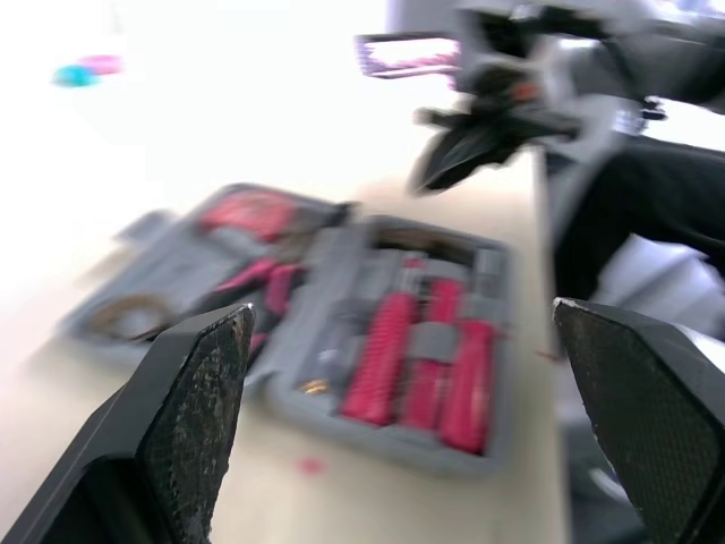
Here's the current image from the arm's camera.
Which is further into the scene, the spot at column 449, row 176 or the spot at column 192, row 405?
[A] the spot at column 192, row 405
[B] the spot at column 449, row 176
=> B
